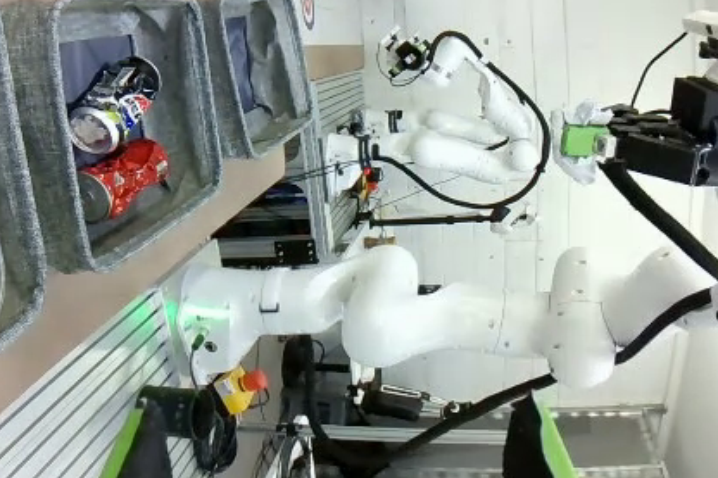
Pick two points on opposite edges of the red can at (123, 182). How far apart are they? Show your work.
Actual size ~ 4.8 cm
Endpoints: (109, 157), (133, 201)
Size in pixels = sqrt((133 - 109)**2 + (201 - 157)**2) = 50 px
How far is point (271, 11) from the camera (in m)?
0.942
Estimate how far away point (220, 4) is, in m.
0.715
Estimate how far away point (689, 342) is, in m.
3.465
